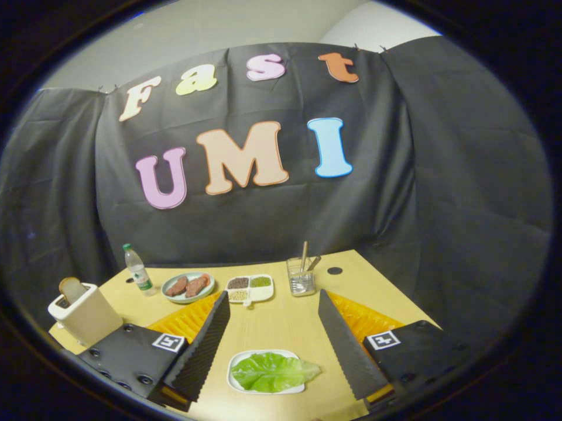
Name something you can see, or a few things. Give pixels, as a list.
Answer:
- water bottle (139, 270)
- green lettuce leaf (274, 371)
- white toaster (85, 316)
- small white tray (236, 383)

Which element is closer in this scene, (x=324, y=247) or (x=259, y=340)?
(x=259, y=340)

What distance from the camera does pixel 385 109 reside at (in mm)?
745

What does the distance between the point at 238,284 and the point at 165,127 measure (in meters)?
0.871

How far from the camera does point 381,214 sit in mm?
826

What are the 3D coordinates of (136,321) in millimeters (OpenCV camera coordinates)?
(-435, 378, 349)

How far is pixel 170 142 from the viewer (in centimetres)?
74.3

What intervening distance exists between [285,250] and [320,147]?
557mm

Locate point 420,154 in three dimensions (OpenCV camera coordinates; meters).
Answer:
(0.716, -0.343, 0.759)

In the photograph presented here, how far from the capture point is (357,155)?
0.800 metres

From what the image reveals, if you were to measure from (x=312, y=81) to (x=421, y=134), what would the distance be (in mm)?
630

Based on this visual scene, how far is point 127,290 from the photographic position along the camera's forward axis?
0.518 m

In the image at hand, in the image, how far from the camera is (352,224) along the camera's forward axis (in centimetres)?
82.8

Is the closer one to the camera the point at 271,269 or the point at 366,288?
the point at 366,288

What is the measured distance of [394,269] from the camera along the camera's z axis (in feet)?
2.822

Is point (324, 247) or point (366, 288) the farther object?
point (324, 247)

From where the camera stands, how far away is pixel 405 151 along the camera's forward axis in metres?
0.780

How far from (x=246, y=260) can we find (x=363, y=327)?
2.720 ft
